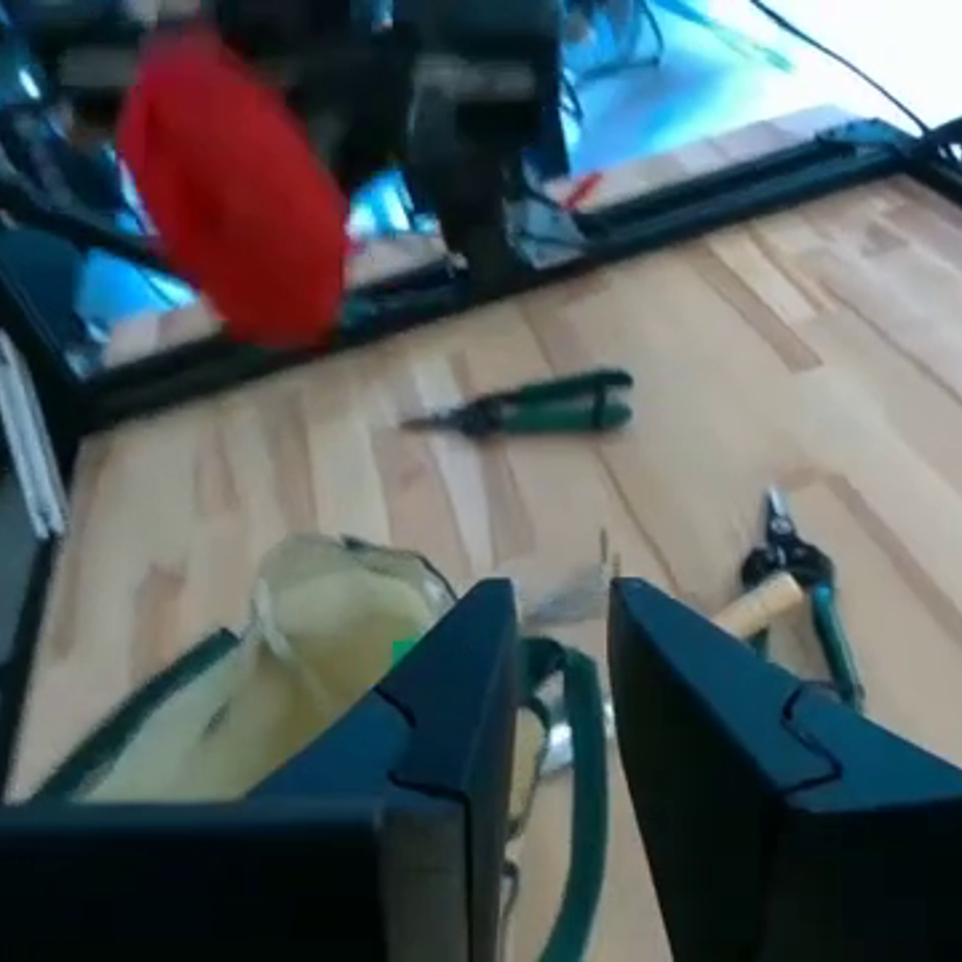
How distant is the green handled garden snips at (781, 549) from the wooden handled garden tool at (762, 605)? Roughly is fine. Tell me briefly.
About 6 cm apart.
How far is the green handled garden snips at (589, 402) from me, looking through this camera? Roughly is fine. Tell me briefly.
It's 59 cm away.
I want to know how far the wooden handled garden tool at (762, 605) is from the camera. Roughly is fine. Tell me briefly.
About 41 cm.
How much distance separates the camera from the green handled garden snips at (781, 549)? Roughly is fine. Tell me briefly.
That's 46 cm.
